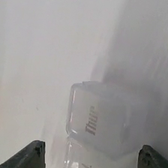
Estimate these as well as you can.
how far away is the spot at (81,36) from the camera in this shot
17.1 centimetres
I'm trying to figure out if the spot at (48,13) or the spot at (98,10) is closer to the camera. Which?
the spot at (98,10)
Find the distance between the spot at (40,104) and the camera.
20.7 centimetres
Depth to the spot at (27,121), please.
22.3 centimetres
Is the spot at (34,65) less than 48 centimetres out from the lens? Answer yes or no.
yes
